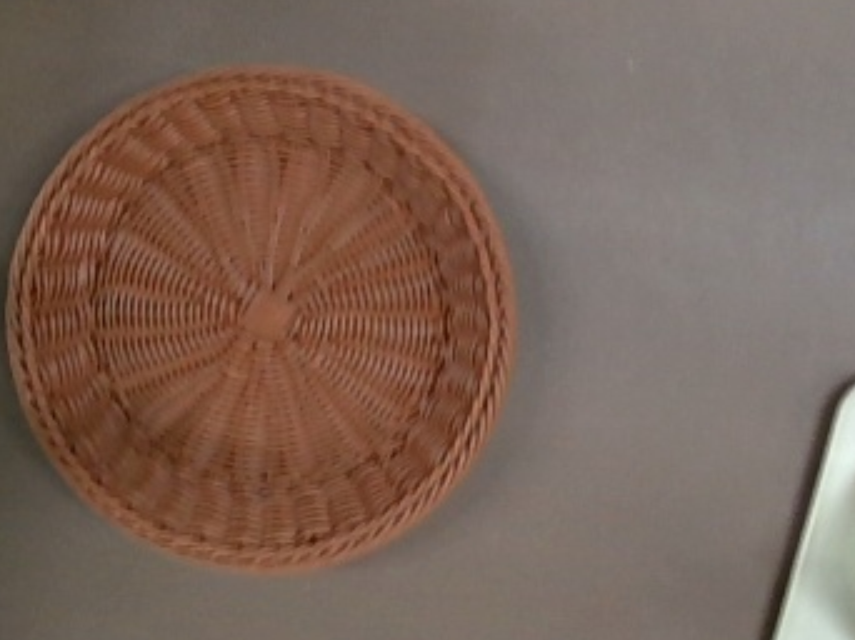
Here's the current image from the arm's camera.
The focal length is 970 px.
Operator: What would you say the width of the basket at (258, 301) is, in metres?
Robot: 0.289 metres
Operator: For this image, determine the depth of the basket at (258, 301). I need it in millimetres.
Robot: 585 millimetres
